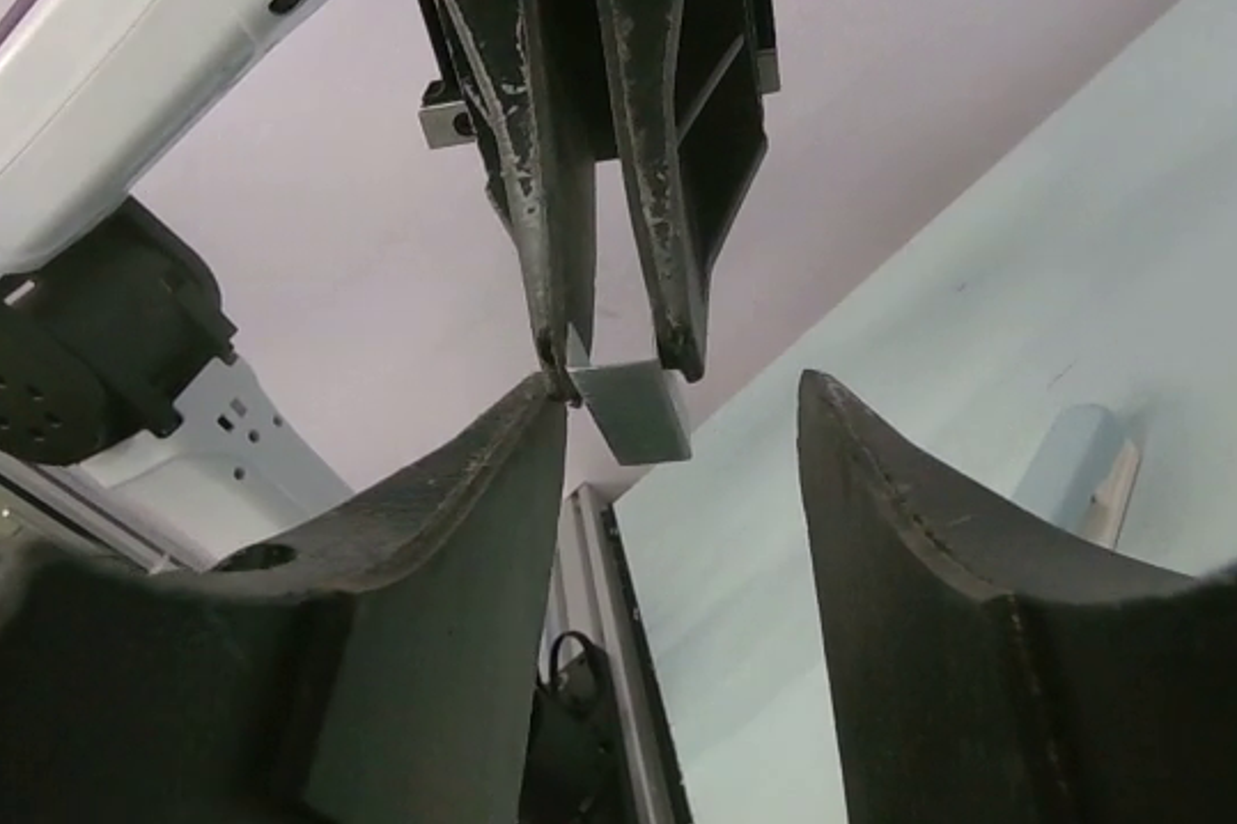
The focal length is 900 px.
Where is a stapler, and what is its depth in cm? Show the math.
Position in the image: (627, 412)
Edge pixels: (593, 418), (682, 408)
Apparent size = √((682 − 593)² + (418 − 408)²) = 90 px
True size ≈ 1.4 cm
Distance from the camera = focal length × true size ÷ apparent size = 900 × 1.4 ÷ 90 = 14.0 cm
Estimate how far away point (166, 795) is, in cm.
4.3
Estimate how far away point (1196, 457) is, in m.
0.427
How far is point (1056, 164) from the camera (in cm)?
70.1
